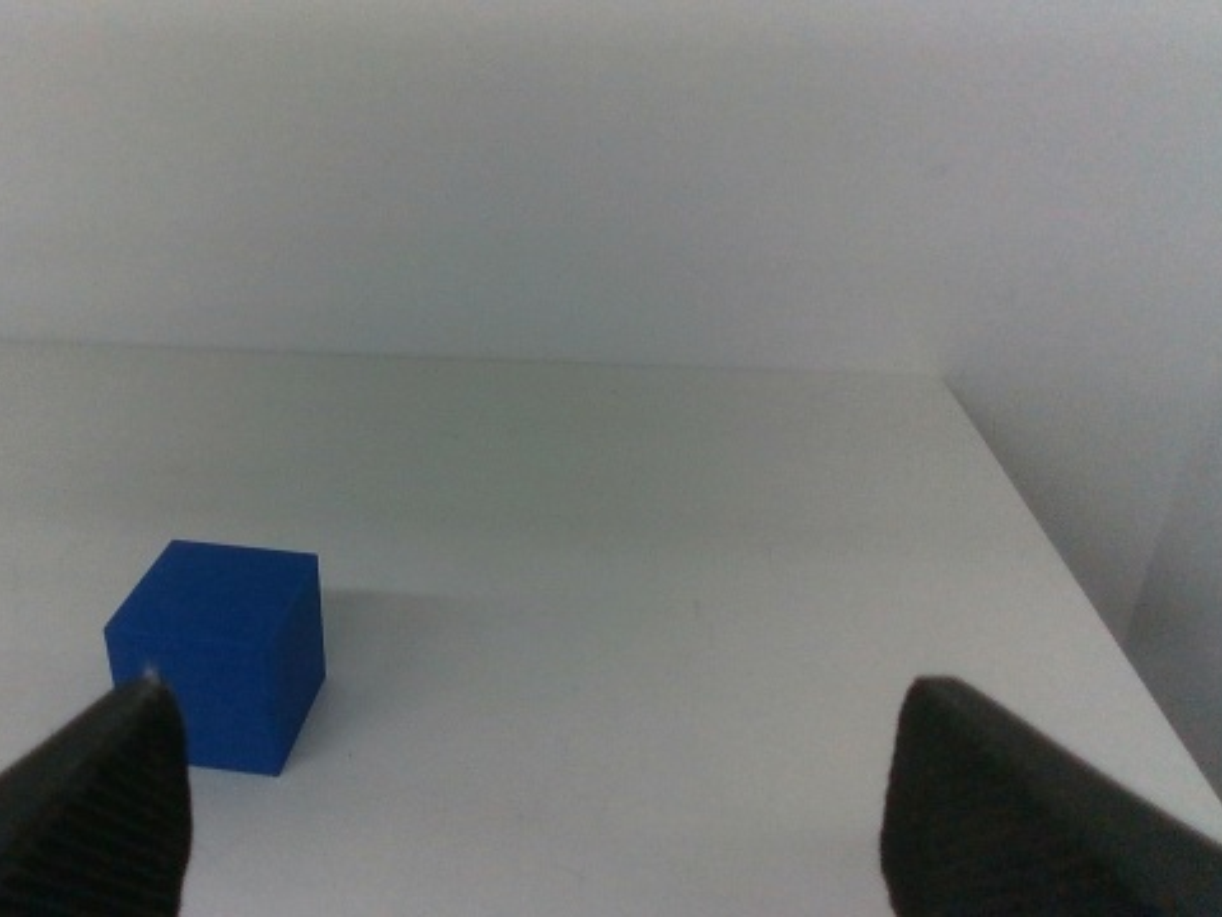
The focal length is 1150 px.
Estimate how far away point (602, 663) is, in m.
0.41
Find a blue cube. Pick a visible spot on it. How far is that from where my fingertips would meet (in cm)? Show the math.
Where the fingertips would meet: at (532, 775), depth ≈ 11.9 cm
Blue cube: at (217, 655), depth ≈ 33.7 cm
Ahead = object depth − fingertip depth = 33.7 − 11.9 = 21.8 cm
Right of the fingertips ≈ -7.9 cm
Down from the fingertips ≈ 2.4 cm
Total distance = √(ahead² + right² + down²) = √(21.8² + (-7.9)² + 2.4²) = 23.3 cm
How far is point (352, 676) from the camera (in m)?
0.40
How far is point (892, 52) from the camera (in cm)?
55.5
